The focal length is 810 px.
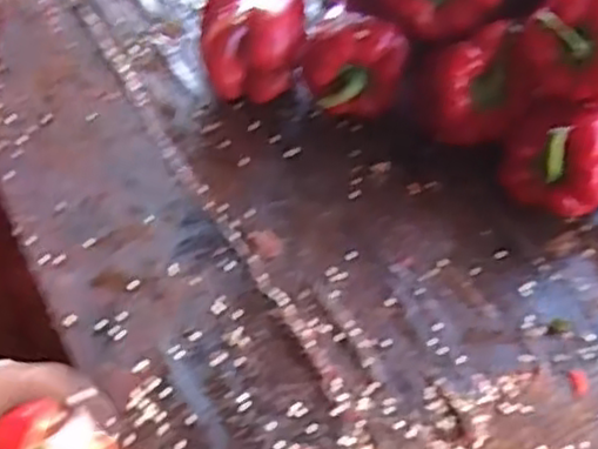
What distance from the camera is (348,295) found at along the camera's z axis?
0.577 metres

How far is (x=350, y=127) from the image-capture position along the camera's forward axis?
2.243 feet

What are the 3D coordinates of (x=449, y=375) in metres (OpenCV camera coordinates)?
(0.100, 0.101, 0.533)

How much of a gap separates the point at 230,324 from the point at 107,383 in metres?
0.092

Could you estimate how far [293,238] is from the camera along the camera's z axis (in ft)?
2.000

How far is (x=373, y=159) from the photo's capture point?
66.3 centimetres

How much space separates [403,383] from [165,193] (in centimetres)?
24.1

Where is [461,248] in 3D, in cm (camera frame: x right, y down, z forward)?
(12.1, 1.9, 60.6)

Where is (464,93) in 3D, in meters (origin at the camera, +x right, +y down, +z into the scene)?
(0.126, -0.098, 0.630)

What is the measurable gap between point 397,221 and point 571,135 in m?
0.138

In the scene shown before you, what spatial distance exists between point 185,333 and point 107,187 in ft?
0.500

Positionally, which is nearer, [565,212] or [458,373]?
[458,373]

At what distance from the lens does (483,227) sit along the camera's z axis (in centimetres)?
62.2

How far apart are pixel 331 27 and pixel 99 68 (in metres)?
0.218

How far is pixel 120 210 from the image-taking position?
2.051 feet

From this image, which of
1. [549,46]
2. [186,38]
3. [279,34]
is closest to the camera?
[549,46]

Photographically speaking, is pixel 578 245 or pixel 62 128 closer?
pixel 578 245

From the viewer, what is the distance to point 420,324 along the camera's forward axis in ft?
1.839

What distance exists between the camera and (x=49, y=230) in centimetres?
61.3

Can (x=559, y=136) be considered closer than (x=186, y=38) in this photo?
Yes

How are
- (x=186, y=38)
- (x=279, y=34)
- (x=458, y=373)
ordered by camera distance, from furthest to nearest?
(x=186, y=38) → (x=279, y=34) → (x=458, y=373)

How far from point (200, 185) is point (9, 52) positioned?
243 mm

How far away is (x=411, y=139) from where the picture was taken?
2.200 ft
